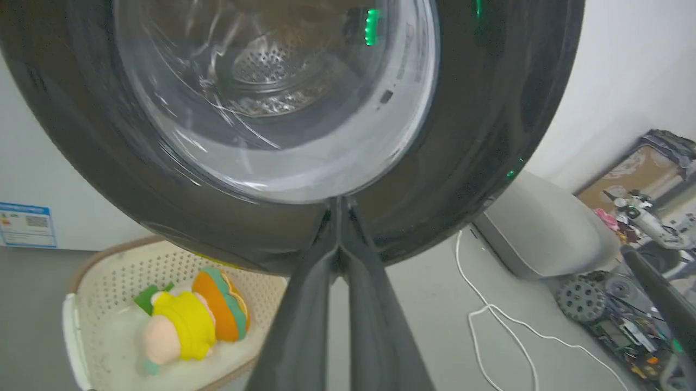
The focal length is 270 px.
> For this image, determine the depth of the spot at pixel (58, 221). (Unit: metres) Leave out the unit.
0.404
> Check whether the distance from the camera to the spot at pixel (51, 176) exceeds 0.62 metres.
no
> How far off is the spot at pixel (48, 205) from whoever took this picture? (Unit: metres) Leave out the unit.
0.380
